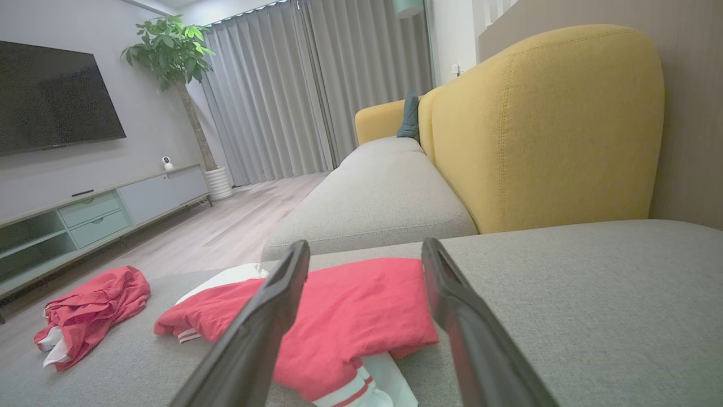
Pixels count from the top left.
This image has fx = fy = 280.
- Please tell me the depth of the point at (388, 82) as seen from the camera. Measure in metres. A rough figure will do. Just the number.
= 3.5
- What's the z-distance of the point at (504, 212) from the camera? Measure in metres. A rough figure will do. Just the number.
= 0.6
- Q: distance between the point at (388, 82) and the point at (294, 52)? Measure in metres. A rough figure will do. Just the number.
= 1.2
- The point at (187, 243) or the point at (294, 52), which one's closer?
= point at (187, 243)
- distance from camera to the point at (383, 128)? Measure in metres. A rough figure will do. Just the number.
= 2.8
